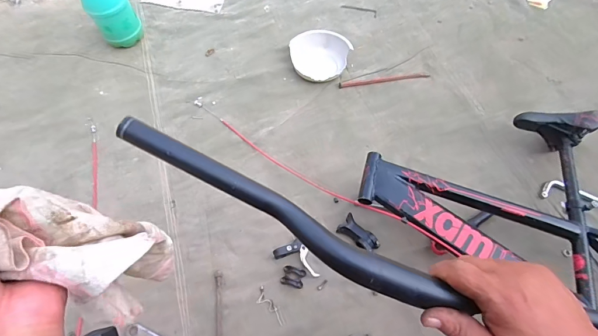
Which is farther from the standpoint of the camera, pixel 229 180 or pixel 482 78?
pixel 482 78

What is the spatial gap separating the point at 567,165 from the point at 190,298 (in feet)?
2.977

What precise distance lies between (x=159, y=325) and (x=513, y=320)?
69.8 cm

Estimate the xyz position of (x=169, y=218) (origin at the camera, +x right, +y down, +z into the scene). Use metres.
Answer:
(-0.312, 0.122, 0.821)

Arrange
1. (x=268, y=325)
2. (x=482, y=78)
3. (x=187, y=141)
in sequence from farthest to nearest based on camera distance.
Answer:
(x=482, y=78)
(x=187, y=141)
(x=268, y=325)

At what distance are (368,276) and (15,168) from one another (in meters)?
0.986

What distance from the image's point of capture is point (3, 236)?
23.4cm

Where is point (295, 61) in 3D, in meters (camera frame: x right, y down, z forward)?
(-0.011, -0.313, 1.000)

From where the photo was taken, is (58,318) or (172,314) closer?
(58,318)

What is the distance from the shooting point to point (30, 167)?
2.880 ft

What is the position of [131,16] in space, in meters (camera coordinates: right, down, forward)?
(-0.498, -0.451, 1.008)

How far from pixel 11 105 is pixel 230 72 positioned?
0.620 metres

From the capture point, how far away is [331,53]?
1031 mm

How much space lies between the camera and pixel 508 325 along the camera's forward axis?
0.855 feet

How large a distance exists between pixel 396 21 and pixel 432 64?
202 millimetres

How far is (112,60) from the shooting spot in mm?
1042

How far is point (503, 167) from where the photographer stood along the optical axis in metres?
0.911

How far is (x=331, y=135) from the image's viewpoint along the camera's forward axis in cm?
95.3

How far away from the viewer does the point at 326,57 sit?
1.025m

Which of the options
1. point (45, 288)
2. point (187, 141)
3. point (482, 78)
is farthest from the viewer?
point (482, 78)

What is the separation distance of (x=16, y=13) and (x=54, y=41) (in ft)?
0.557

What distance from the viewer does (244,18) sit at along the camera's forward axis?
1.150 m
